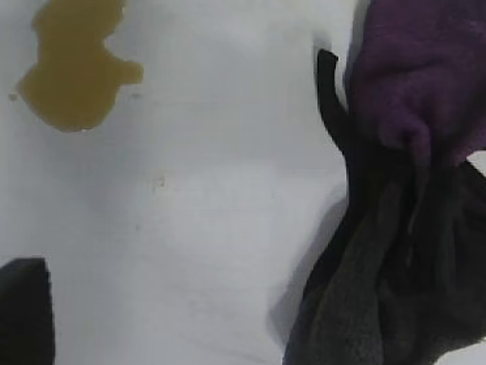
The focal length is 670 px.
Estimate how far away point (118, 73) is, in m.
0.289
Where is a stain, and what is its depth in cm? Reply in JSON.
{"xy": [76, 77], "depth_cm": 29.4}
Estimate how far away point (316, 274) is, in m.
0.269
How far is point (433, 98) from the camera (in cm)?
24.8
